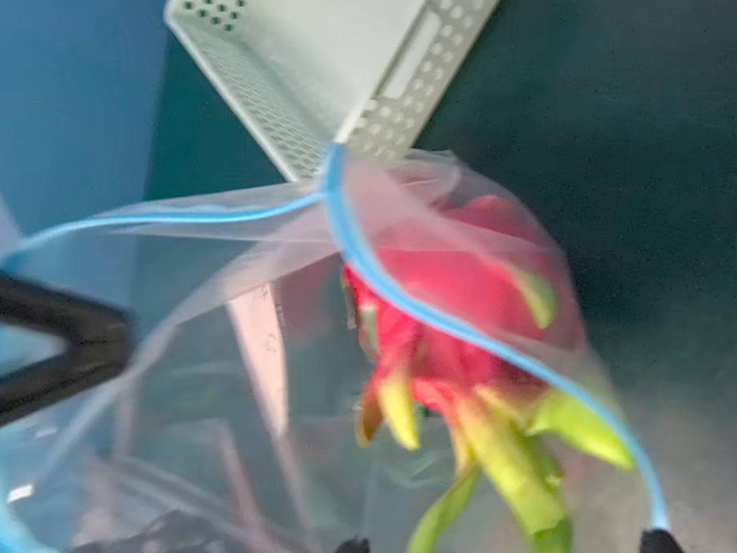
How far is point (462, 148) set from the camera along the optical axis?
0.430m

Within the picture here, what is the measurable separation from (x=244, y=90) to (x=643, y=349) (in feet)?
1.371

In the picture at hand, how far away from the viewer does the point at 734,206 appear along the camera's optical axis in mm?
282

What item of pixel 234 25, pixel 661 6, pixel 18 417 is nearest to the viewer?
pixel 18 417

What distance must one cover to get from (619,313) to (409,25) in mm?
240

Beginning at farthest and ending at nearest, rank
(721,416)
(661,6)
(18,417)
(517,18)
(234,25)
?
(234,25)
(517,18)
(661,6)
(721,416)
(18,417)

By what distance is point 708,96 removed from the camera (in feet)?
0.980

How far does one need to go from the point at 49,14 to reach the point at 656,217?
30.15 inches

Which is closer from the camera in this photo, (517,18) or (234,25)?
(517,18)

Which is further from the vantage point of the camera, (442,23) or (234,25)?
(234,25)

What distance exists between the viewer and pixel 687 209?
30.1cm

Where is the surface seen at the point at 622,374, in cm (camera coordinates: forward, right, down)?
(31.9, 16.3, 5.8)

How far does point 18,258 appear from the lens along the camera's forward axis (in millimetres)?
156

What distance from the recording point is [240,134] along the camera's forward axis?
2.134 ft

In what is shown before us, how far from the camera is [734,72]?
290 mm

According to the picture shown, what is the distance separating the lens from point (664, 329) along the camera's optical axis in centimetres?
30.4

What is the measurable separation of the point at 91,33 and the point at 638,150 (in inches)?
28.79

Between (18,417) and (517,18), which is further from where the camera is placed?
(517,18)

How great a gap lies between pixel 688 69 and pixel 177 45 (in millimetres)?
662

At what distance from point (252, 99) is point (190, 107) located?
239 mm

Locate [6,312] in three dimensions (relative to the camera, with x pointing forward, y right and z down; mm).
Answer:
(148, -82, 8)

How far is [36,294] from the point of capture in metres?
0.152

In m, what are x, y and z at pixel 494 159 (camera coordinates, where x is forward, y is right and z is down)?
(0.407, 0.100, -0.085)
